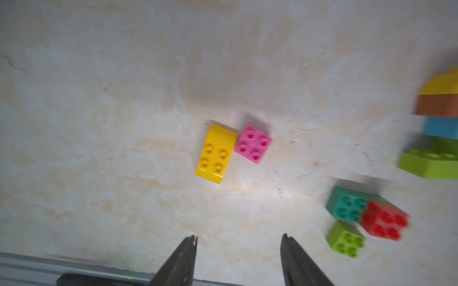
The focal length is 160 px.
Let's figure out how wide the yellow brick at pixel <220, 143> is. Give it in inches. 1.2 inches
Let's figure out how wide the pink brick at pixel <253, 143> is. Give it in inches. 1.3 inches
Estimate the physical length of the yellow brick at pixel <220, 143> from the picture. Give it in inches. 2.4 inches
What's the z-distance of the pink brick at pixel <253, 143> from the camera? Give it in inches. 6.9 inches
